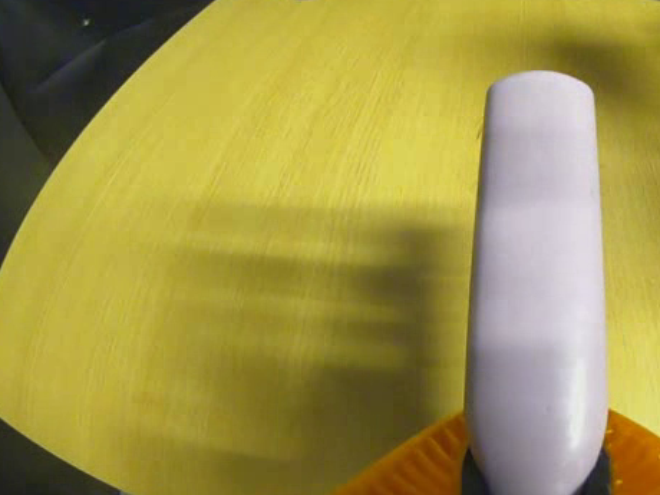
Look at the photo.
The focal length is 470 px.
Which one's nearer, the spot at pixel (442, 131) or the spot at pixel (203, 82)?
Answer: the spot at pixel (442, 131)
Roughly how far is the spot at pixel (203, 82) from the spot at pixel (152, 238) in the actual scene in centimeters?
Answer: 20.7 centimeters
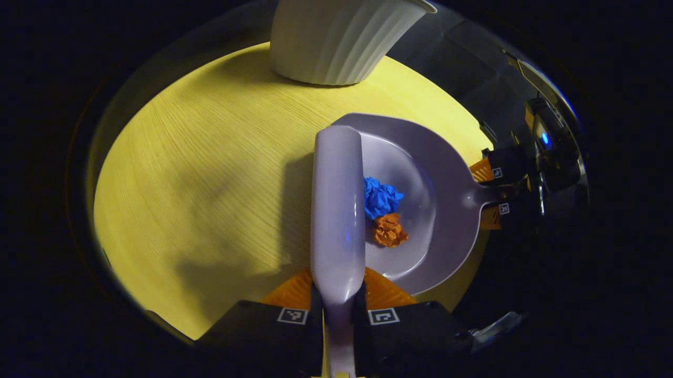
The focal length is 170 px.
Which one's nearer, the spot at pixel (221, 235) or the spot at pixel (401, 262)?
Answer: the spot at pixel (221, 235)
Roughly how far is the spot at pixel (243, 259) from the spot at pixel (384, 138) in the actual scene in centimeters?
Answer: 22.7 centimeters
